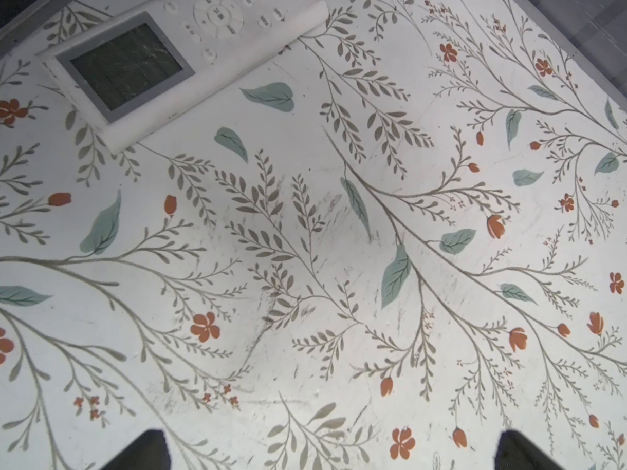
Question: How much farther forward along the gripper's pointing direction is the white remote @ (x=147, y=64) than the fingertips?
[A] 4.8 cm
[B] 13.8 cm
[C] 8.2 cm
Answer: [B] 13.8 cm

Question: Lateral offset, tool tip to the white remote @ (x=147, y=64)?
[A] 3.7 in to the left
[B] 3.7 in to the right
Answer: [A] 3.7 in to the left

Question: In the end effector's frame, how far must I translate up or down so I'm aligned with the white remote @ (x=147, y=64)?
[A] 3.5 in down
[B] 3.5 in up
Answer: [B] 3.5 in up

